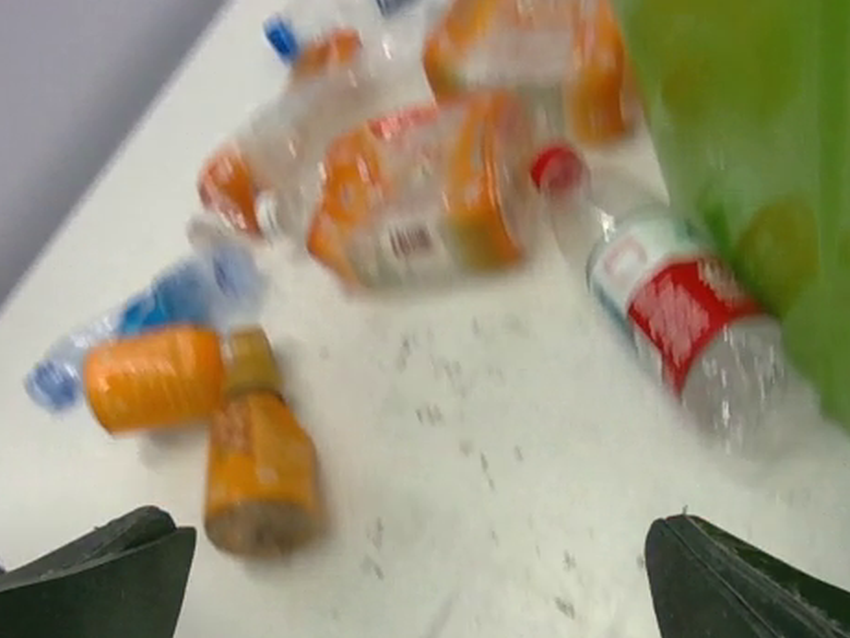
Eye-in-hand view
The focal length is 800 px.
1. Right or left: which direction should I push the orange bottle at 260,496 to close its gap with the photo's centre line?
Options: left | right
right
2. If the orange bottle at 260,496 got shoved away from the red cap at 559,170, would it move to the right from the camera's view?
Options: yes | no
no
3. Would the red cap at 559,170 have a bigger row number than the orange bottle at 260,496 in an image array where row 0 is the top?
Options: yes | no
no
